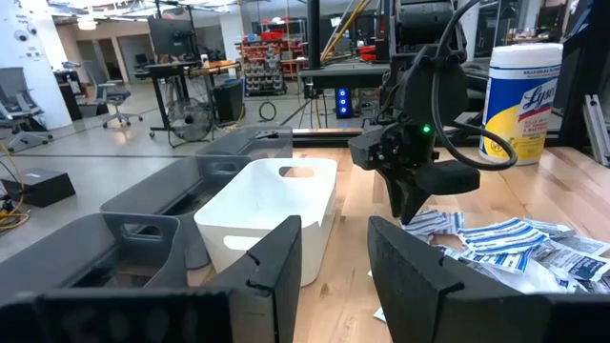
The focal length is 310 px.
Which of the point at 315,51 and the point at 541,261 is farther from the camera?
the point at 315,51

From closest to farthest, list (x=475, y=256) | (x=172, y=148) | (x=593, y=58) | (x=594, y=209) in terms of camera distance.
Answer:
1. (x=475, y=256)
2. (x=594, y=209)
3. (x=593, y=58)
4. (x=172, y=148)

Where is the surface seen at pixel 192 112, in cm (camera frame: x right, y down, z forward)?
(-130.6, -69.1, 347.5)

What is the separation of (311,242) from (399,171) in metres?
0.128

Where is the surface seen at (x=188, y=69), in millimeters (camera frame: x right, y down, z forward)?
(-1463, -1286, 3759)

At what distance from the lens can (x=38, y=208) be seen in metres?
2.331

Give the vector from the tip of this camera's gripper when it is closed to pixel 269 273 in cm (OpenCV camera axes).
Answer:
(-1.8, 0.2, -4.4)

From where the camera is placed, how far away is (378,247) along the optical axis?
0.091 meters

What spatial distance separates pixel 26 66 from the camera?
3.770m

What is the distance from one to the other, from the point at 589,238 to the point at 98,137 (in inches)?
185.62

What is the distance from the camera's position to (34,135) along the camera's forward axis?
147.24 inches

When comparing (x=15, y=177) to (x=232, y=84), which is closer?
(x=15, y=177)

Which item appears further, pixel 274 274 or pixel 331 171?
pixel 331 171

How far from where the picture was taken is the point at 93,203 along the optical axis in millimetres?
2317

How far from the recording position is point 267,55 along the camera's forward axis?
14.619ft

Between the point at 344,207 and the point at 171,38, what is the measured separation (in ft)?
12.770

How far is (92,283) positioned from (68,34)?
5646mm

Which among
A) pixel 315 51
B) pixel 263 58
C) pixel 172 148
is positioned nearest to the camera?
pixel 315 51

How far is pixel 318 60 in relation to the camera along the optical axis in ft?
3.806

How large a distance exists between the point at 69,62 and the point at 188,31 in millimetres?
2170

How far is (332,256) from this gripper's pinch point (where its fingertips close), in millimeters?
285

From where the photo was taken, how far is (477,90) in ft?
3.079

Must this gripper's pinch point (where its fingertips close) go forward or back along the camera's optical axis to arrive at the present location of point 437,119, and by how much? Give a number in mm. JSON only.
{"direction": "forward", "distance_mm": 176}

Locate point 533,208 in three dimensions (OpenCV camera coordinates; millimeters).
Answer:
(324, 49, 439)

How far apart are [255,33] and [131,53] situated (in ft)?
6.368

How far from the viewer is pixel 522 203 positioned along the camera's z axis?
0.455 metres

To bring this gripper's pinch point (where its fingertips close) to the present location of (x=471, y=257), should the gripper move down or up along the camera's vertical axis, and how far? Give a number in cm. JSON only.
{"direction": "down", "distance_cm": 6.6}
